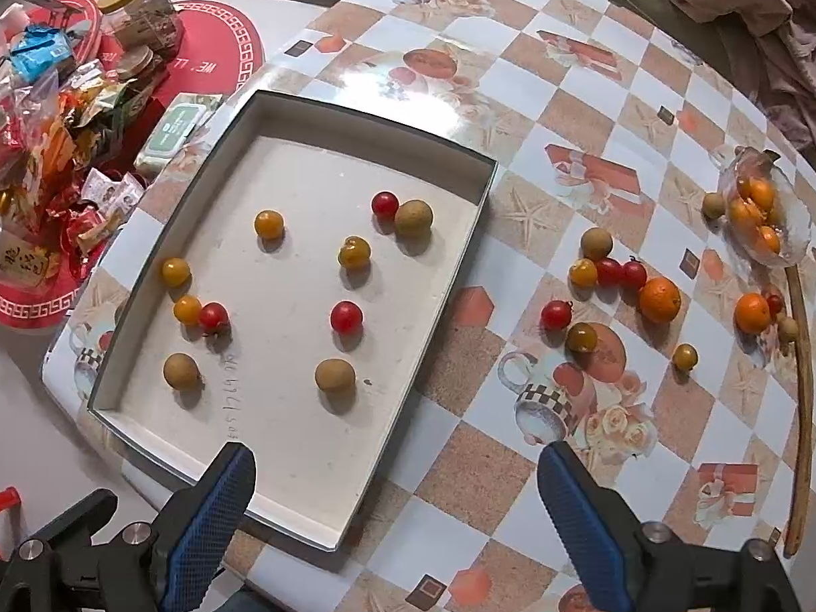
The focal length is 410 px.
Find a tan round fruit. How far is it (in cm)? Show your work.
Position in the image: (335, 376)
Opposite edges: (314, 376), (355, 376)
Apparent span = 355 - 314 = 41 px
Actual span ≈ 2.6 cm
Distance from the camera = focal length * actual span / apparent span = 410 * 2.6 / 41 = 26.0 cm
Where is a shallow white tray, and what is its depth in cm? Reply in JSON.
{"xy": [313, 161], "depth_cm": 30.8}
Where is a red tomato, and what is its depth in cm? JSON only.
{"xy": [611, 270], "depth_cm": 27.8}
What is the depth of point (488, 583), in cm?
25.8
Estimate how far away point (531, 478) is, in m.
0.27
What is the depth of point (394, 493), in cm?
27.1
